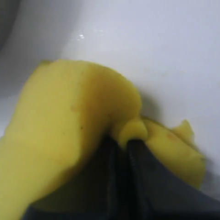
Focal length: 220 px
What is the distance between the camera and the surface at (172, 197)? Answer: Approx. 0.061 m.
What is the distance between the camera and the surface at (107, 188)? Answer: Approx. 0.067 m.
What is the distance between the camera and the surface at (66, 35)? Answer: Approx. 0.119 m.
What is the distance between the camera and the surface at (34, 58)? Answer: Approx. 0.134 m.
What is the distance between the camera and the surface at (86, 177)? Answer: Approx. 0.075 m.
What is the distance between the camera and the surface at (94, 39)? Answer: Approx. 0.116 m.
